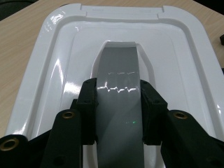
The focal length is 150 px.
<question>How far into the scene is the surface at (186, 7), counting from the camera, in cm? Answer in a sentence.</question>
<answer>The estimated depth of the surface at (186, 7) from the camera is 38.9 centimetres.</answer>
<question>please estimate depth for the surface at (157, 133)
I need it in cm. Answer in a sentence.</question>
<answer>Relative to the camera, the surface at (157, 133) sits at a depth of 8.0 centimetres.</answer>
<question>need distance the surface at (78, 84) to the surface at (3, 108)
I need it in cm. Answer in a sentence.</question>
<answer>The 3D distance between the surface at (78, 84) and the surface at (3, 108) comes to 18.4 centimetres.</answer>
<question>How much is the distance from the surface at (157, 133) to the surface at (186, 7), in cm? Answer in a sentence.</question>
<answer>The distance from the surface at (157, 133) to the surface at (186, 7) is 41.1 centimetres.</answer>
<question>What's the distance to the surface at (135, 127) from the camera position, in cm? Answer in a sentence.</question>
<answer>The z-distance from the camera to the surface at (135, 127) is 8.3 centimetres.</answer>
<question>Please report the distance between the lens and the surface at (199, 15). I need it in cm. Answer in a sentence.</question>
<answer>Along the camera's viewing axis, the surface at (199, 15) is 37.7 centimetres out.</answer>
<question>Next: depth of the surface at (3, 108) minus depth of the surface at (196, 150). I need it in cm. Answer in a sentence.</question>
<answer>From the camera, the surface at (3, 108) is more distant than the surface at (196, 150) by 19.5 centimetres.</answer>
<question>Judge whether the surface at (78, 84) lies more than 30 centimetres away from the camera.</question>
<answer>Nope</answer>
